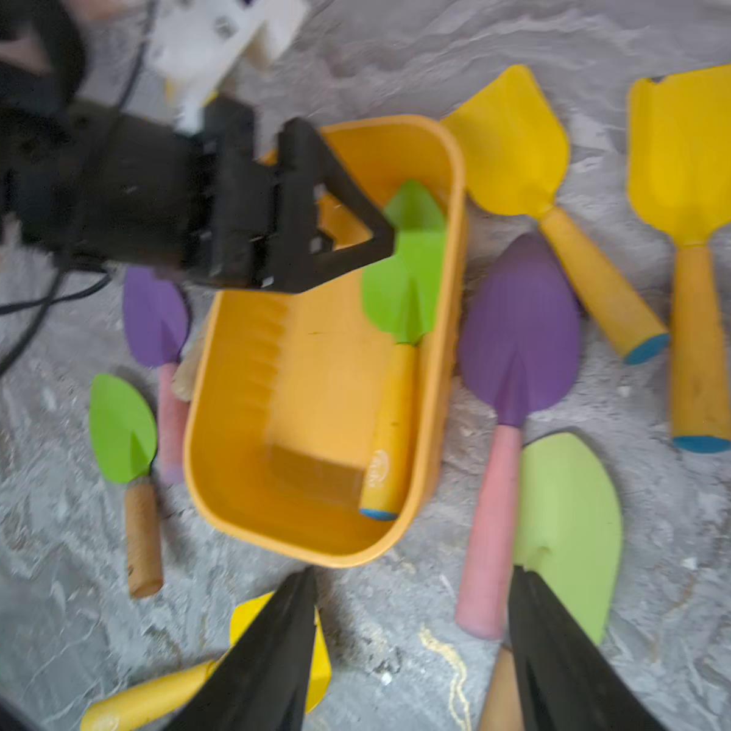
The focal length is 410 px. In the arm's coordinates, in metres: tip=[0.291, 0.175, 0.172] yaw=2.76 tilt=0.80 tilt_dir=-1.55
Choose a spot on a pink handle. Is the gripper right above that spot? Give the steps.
Pink handle: at (494, 521)
Going straight down, the gripper lands at: (515, 527)
Offset right in the picture ≈ -0.010 m
Offset up in the picture ≈ 0.003 m
Picture right, in the arm's axes = (cos(yaw), sin(yaw)) = (cos(2.76), sin(2.76)) = (-0.928, 0.372)
Picture up, in the arm's axes = (-sin(yaw), cos(yaw)) = (-0.372, -0.928)
Move = offset right × picture right + offset up × picture up = -0.010 × (-0.928, 0.372) + 0.003 × (-0.372, -0.928) = (0.008, -0.007) m
New position = tip + move = (0.291, 0.175) + (0.008, -0.007) = (0.299, 0.168) m
Distance to move = √(0.008² + (-0.007)²) = 0.011 m
Lined up (within 0.02 m)? 0.011 < 0.02, so yes
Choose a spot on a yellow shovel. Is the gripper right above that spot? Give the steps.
Yellow shovel: at (702, 115)
Going straight down, the gripper lands at: (515, 527)
Offset right in the picture ≈ 0.118 m
Offset up in the picture ≈ 0.216 m
Picture right, in the arm's axes = (cos(yaw), sin(yaw)) = (cos(2.76), sin(2.76)) = (-0.928, 0.372)
Picture up, in the arm's axes = (-sin(yaw), cos(yaw)) = (-0.372, -0.928)
Move = offset right × picture right + offset up × picture up = 0.118 × (-0.928, 0.372) + 0.216 × (-0.372, -0.928) = (-0.190, -0.157) m
New position = tip + move = (0.291, 0.175) + (-0.190, -0.157) = (0.101, 0.018) m
Distance to move = √((-0.190)² + (-0.157)²) = 0.246 m
Lined up (within 0.02 m)? 0.246 ≥ 0.02, so no
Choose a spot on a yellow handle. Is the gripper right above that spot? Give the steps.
Yellow handle: at (632, 326)
Going straight down, the gripper lands at: (515, 527)
Offset right in the picture ≈ 0.068 m
Offset up in the picture ≈ 0.097 m
Picture right, in the arm's axes = (cos(yaw), sin(yaw)) = (cos(2.76), sin(2.76)) = (-0.928, 0.372)
Picture up, in the arm's axes = (-sin(yaw), cos(yaw)) = (-0.372, -0.928)
Move = offset right × picture right + offset up × picture up = 0.068 × (-0.928, 0.372) + 0.097 × (-0.372, -0.928) = (-0.099, -0.065) m
New position = tip + move = (0.291, 0.175) + (-0.099, -0.065) = (0.192, 0.110) m
Distance to move = √((-0.099)² + (-0.065)²) = 0.118 m
Lined up (within 0.02 m)? 0.118 ≥ 0.02, so no
